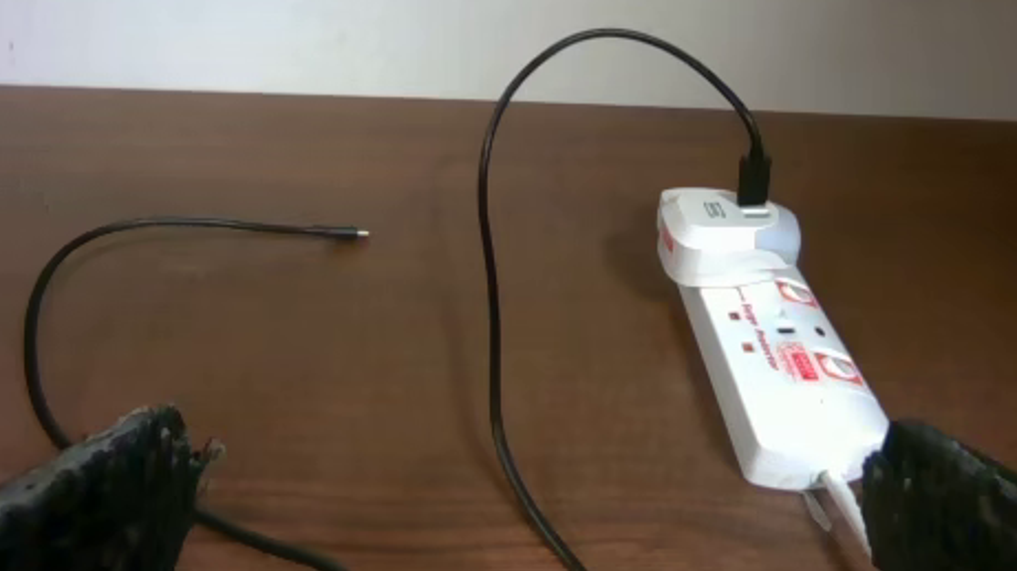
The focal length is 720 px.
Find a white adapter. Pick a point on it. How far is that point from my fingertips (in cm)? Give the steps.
Where the fingertips would meet: at (537, 447), depth ≈ 9.5 cm
White adapter: at (806, 422), depth ≈ 30.2 cm
Forward = object depth − fingertip depth = 30.2 − 9.5 = 20.7 cm
Right of the fingertips ≈ 11.3 cm
Down from the fingertips ≈ 6.6 cm
Distance = √(forward² + right² + down²) = √(20.7² + 11.3² + 6.6²) = 24.5 cm
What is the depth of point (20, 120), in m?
0.542
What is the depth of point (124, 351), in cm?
34.1
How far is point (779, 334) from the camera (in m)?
0.348
